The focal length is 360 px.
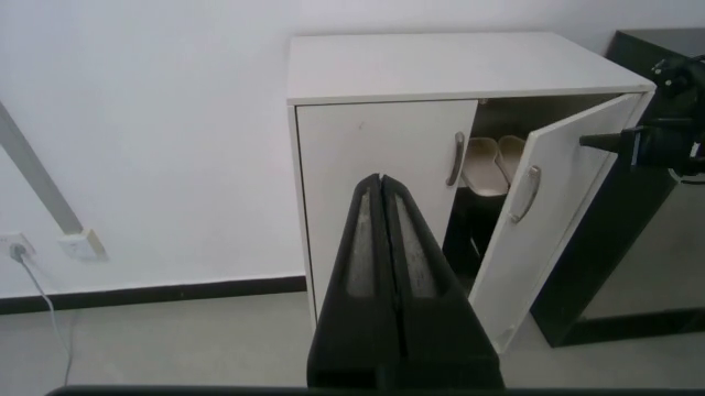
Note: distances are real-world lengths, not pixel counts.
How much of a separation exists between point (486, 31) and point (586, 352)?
921mm

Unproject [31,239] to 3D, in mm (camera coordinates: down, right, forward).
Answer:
(88, -796, 893)

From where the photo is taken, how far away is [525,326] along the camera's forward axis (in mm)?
1056

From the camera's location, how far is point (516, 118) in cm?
75.9

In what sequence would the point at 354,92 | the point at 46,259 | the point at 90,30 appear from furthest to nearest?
the point at 46,259 > the point at 90,30 > the point at 354,92

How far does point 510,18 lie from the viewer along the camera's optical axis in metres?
0.683

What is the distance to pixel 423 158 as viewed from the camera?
519 mm

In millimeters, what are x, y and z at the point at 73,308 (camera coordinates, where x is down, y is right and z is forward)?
(310, -819, 1057)

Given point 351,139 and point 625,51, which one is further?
point 625,51

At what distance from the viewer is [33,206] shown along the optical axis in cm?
82.8

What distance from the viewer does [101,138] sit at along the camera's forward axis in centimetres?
74.0

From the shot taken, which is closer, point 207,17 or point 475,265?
point 207,17

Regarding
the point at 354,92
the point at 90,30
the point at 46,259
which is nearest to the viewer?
the point at 354,92

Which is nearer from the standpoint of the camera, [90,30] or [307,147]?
[307,147]

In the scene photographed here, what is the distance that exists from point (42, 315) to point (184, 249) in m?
0.504

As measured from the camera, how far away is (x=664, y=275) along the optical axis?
2.730ft

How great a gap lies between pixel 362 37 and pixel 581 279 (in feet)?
2.428

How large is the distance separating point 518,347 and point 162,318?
1.027m

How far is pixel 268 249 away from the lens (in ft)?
3.300

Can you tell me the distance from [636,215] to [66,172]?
1.179 metres

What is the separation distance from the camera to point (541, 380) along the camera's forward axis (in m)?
0.954

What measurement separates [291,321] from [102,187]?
23.38 inches

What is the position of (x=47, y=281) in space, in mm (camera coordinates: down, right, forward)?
(214, -838, 992)
